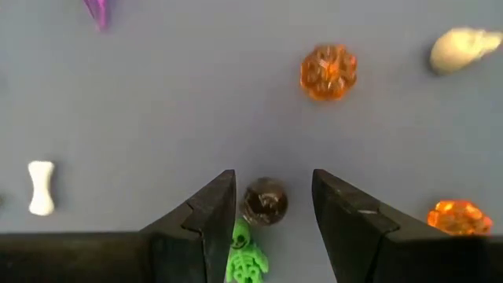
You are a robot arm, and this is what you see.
the white bone depth value (mm):
120
the dark round trinket distance from lens (mm):
102
sensor-to-orange pumpkin distance (mm):
106
object width the orange pumpkin (mm):
23
the green skeleton z-depth (mm):
110
